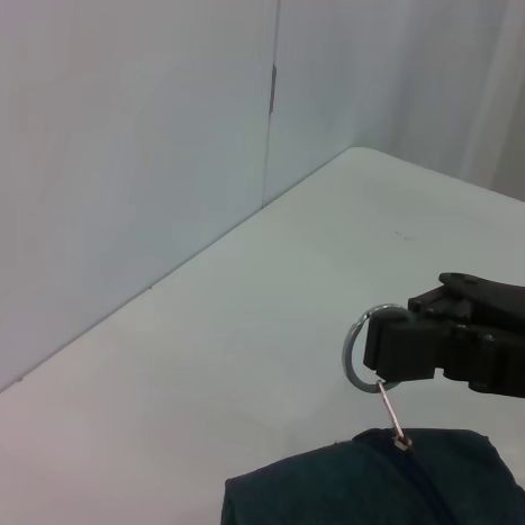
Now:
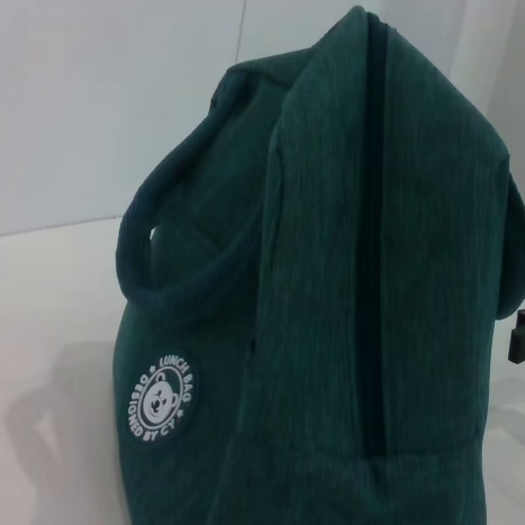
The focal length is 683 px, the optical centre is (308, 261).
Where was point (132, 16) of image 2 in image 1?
[122, 92]
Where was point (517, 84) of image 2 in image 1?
out of view
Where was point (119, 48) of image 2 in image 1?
[112, 137]
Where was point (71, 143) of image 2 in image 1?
[69, 266]
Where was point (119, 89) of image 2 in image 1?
[119, 179]
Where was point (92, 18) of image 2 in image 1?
[70, 123]
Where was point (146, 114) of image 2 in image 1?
[157, 186]
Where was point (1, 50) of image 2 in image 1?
out of view
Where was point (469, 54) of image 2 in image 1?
out of view
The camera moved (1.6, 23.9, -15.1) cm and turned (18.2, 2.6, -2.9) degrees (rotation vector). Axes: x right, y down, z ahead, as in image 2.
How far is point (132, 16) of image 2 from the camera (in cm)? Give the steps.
Same point in image 1: (122, 92)
Lens distortion: small
Without the rotation = (122, 92) rotated by (-18.2, -2.6, 2.9) degrees = (97, 302)
Shift in y = 302 - 16 = 286 px
Pixels from centre = 302 - 261 = 41 px
Depth = (focal length * move down - pixels from centre * move ahead) / shift = (683 * 23.9 - 41 * (-15.1)) / 286 = (16323.7 - (-619.1)) / 286 = 16942.8 / 286 = 59.2 cm
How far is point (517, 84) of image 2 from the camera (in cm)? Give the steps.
Same point in image 1: out of view, so can't triangulate
Depth by eye ≈ 152.4 cm
